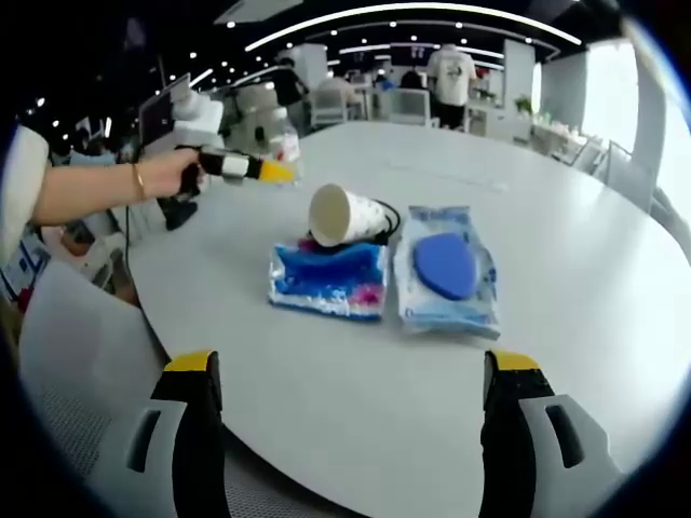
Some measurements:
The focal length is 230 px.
Input: What is the direct line distance between the blue packet located at (327, 280) and the cup located at (346, 215)? [centimeters]
Output: Around 7.4 cm.
Input: i need the depth for the blue packet located at (327, 280)
[centimeters]
Output: Around 25.4 cm.
Input: What's the distance from my viewpoint to pixel (380, 255)? [centimeters]
Output: Around 23.3 cm.
Input: What is the distance between the camera and the bottle located at (284, 136)? [centimeters]
Output: Around 40.1 cm.
